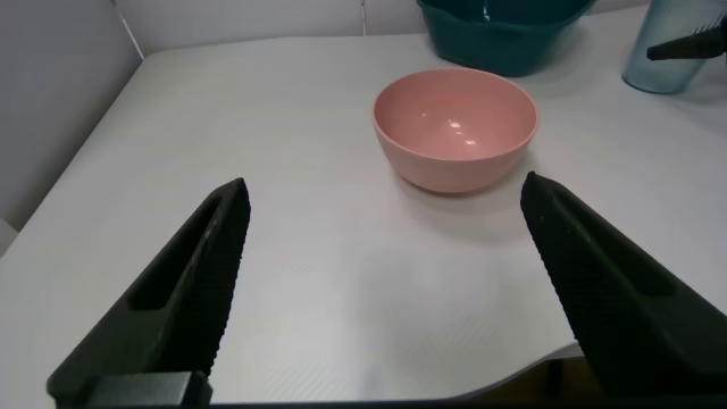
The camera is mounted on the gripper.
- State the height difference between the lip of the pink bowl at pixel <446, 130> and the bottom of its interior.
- 7cm
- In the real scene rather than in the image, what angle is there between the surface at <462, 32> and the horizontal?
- 66 deg
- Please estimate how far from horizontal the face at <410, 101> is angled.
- 71 deg
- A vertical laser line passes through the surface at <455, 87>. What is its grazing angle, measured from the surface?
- 15 deg
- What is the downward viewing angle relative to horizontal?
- 47 deg
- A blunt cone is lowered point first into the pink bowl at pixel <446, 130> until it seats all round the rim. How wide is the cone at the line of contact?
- 15cm
